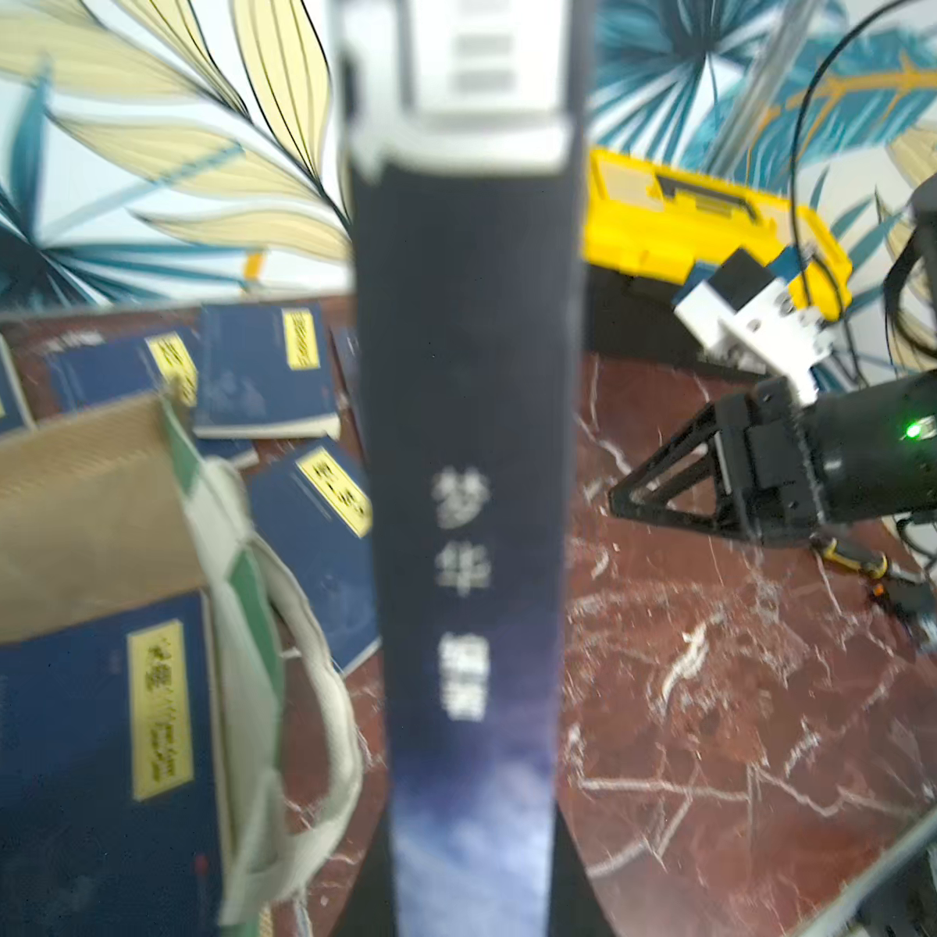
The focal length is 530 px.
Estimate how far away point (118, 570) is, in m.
0.311
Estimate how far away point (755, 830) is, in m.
0.415
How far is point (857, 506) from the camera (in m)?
0.237
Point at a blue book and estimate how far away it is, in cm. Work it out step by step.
Location: (265, 372)
Edges: (200, 371), (330, 371)
Span in the image = 330 - 200 = 130 px
Physical span ≈ 12.5 cm
Depth = focal length * physical span / span in the image = 530 * 12.5 / 130 = 51.0 cm
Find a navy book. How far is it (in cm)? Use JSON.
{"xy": [311, 509], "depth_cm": 47.0}
